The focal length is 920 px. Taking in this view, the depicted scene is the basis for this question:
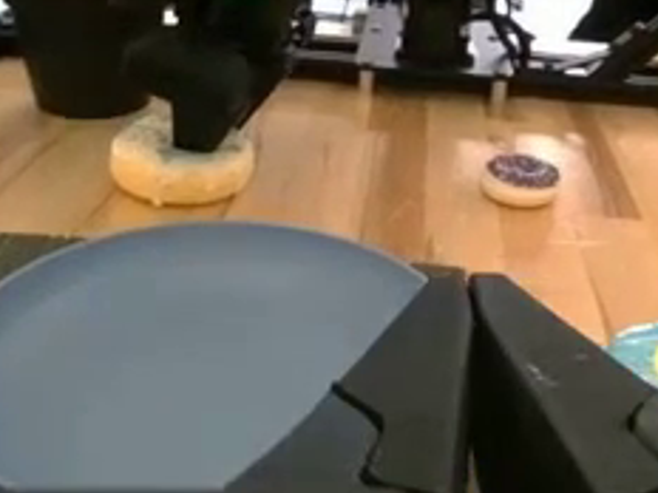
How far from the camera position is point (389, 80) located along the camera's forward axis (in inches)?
29.11

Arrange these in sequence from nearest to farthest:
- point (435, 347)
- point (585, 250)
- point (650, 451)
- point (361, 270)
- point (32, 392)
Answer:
point (650, 451) < point (435, 347) < point (32, 392) < point (361, 270) < point (585, 250)

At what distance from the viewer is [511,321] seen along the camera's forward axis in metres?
0.090

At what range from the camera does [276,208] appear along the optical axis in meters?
0.538

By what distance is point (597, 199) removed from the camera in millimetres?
563

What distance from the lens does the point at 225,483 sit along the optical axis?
0.328m

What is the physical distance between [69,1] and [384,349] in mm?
580

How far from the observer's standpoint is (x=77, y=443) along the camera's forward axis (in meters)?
0.343

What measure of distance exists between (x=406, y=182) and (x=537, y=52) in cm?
26.8

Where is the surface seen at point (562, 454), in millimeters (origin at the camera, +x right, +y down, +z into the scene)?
(17, 15, 67)

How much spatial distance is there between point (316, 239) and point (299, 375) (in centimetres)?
7.3

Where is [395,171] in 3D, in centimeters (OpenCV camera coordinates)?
(4.4, -4.9, 59.1)

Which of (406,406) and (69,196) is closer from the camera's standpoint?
(406,406)

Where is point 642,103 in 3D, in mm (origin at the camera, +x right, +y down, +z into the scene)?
(257, -117, 729)

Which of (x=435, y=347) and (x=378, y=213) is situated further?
(x=378, y=213)

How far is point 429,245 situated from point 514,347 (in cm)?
42.2

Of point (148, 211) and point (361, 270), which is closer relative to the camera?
point (361, 270)

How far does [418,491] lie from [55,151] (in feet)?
1.876

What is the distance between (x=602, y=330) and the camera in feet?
1.425

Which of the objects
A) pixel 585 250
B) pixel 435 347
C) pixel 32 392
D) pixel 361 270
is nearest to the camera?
pixel 435 347

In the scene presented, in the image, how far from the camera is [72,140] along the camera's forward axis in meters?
0.613

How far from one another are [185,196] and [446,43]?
0.291m

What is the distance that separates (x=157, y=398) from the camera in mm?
370
